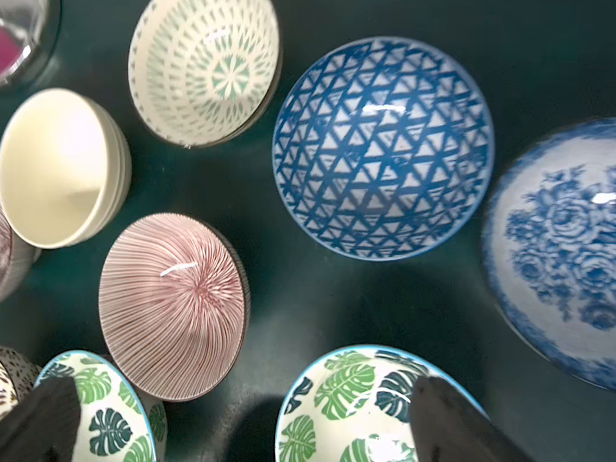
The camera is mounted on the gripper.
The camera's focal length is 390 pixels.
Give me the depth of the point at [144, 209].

around 322 mm

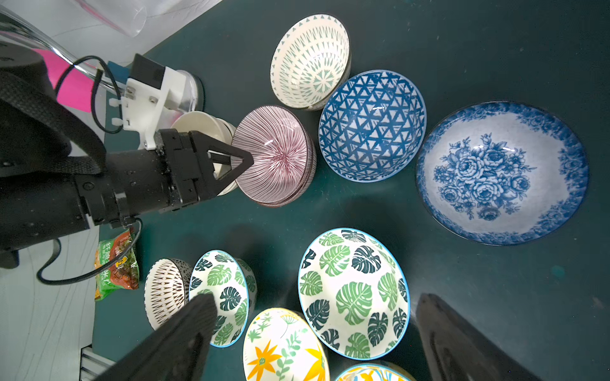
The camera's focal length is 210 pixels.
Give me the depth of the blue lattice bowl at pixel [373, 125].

around 260 mm

